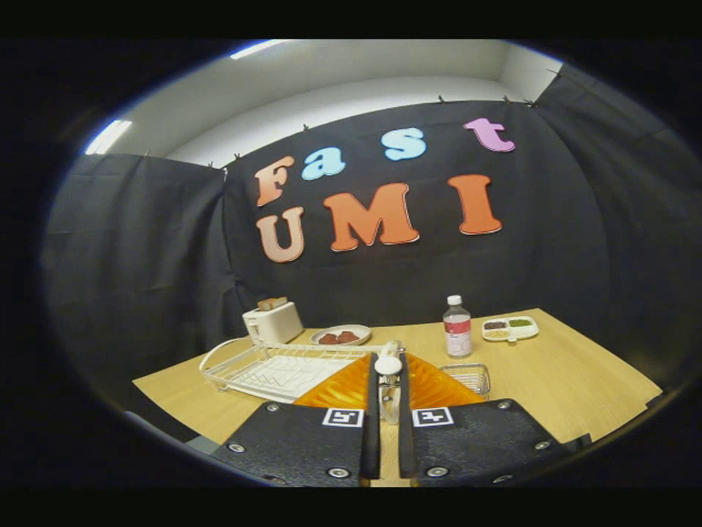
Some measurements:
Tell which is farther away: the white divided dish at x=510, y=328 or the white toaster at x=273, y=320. white toaster
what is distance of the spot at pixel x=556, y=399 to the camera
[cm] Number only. 20.8
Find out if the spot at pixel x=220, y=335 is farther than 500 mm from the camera yes
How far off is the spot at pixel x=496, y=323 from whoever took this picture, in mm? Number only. 580
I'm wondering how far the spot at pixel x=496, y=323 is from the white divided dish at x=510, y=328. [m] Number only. 0.059
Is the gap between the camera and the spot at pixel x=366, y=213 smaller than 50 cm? no
